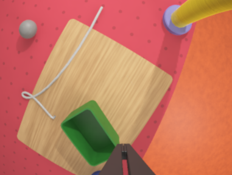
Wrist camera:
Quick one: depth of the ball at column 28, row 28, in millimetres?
356 mm
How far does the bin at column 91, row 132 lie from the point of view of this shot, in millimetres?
449 mm
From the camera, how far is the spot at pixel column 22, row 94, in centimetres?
42.7 cm
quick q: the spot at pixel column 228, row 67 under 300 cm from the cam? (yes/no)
Yes
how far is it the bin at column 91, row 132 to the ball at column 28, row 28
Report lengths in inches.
14.0 in
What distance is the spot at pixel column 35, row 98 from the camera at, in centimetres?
43.1 cm
